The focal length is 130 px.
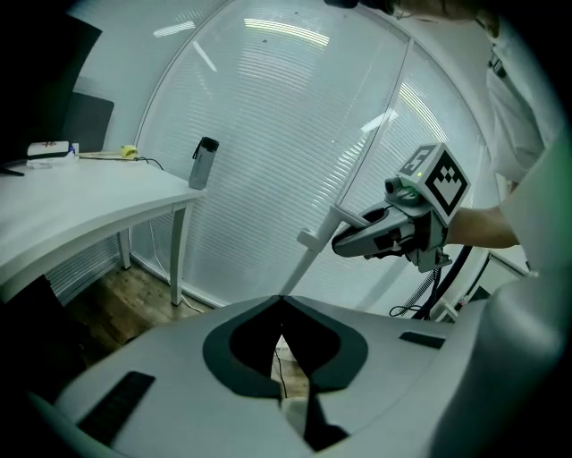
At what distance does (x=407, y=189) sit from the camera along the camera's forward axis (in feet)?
0.454

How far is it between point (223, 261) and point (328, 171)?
0.715 meters

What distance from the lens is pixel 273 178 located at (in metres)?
0.576

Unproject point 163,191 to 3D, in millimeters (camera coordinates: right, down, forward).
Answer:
(-371, -112, 317)

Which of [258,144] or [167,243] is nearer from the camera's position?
[258,144]

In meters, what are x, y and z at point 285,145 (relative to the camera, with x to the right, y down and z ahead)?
(-0.004, -0.360, 0.528)

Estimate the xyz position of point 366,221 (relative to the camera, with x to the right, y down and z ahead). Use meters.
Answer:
(0.113, -0.011, 0.173)

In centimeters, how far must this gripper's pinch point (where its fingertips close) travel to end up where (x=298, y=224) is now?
54.2

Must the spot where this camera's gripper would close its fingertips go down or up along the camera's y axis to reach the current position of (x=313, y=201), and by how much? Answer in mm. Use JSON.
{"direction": "up", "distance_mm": 180}

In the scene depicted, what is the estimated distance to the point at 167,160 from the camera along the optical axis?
528mm

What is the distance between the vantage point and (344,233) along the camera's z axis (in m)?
0.189

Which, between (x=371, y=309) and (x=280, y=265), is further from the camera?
(x=371, y=309)

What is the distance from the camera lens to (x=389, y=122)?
472 mm

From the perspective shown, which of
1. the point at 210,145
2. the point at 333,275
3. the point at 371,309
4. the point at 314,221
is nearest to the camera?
the point at 210,145

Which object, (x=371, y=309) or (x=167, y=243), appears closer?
(x=167, y=243)

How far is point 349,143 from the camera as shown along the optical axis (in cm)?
52.1

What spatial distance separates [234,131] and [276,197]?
0.355 m

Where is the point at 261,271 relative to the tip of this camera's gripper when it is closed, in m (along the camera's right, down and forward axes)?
(-0.147, 0.184, 0.619)

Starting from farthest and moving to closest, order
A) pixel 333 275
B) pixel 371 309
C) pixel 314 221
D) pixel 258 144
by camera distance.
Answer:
pixel 371 309
pixel 333 275
pixel 314 221
pixel 258 144

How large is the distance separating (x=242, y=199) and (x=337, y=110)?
0.600m

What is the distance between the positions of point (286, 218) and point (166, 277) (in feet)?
3.031

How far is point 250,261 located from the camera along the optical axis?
2.329 ft

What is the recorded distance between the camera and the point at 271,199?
606 millimetres

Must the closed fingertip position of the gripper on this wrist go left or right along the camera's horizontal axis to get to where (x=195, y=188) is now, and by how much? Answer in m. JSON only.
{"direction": "left", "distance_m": 0.369}

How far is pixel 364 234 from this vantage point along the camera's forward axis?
15.7 centimetres

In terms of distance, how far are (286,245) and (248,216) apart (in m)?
0.237

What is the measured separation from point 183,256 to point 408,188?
32.52 inches
